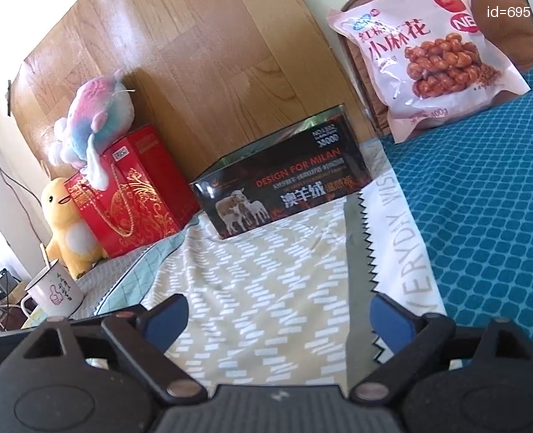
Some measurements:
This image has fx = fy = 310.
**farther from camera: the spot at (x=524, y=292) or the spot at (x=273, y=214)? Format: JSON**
{"estimate": "spot at (x=273, y=214)"}

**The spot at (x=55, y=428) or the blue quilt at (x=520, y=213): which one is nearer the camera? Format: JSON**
{"estimate": "spot at (x=55, y=428)"}

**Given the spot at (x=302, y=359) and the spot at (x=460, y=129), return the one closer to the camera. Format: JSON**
{"estimate": "spot at (x=302, y=359)"}

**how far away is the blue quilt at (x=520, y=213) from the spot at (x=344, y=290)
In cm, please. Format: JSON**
{"estimate_cm": 14.2}

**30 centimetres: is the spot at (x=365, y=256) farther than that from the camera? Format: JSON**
{"estimate": false}

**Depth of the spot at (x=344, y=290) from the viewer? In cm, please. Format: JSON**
{"estimate_cm": 21.3}

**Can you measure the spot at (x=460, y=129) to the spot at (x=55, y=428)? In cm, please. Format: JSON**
{"estimate_cm": 40.9}

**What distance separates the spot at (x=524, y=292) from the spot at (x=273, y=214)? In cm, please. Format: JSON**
{"estimate_cm": 28.7}

